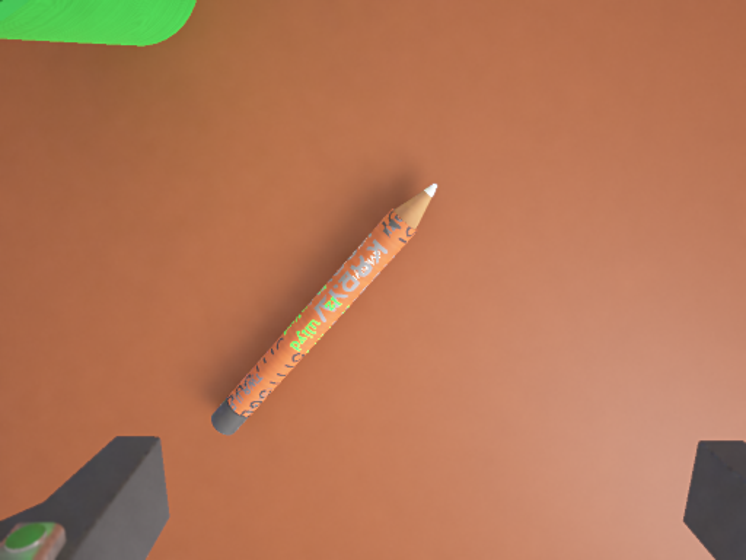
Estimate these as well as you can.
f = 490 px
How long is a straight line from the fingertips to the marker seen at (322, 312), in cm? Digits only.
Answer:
11.6
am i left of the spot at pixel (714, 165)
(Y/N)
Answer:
Y
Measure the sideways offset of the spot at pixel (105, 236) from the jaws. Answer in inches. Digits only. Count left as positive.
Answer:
5.1
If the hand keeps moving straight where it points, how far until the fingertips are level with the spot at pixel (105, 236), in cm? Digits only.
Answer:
12.9
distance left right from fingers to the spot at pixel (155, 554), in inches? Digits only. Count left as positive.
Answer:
5.2
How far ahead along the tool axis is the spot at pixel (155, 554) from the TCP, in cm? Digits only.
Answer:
13.7
